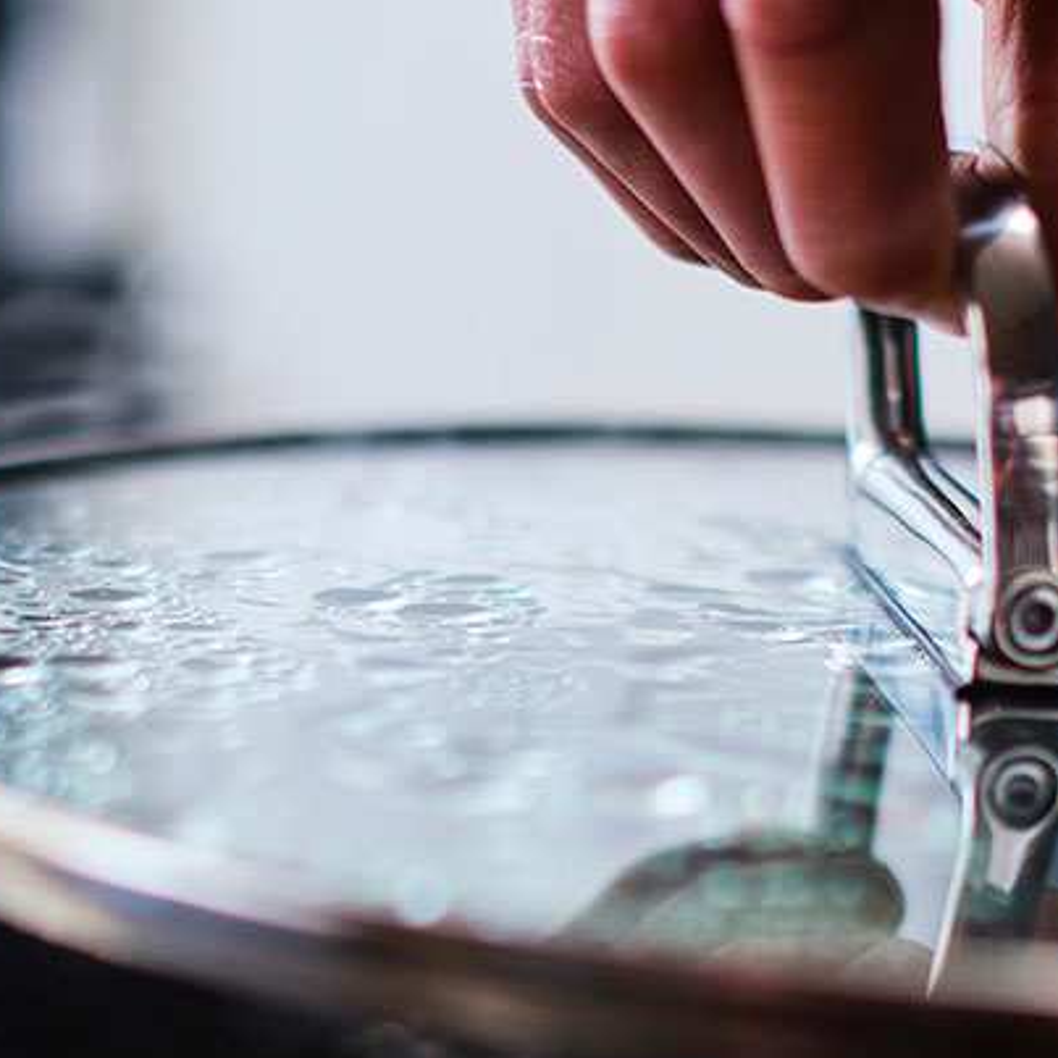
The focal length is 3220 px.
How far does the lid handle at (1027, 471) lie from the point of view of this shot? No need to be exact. ~35cm.
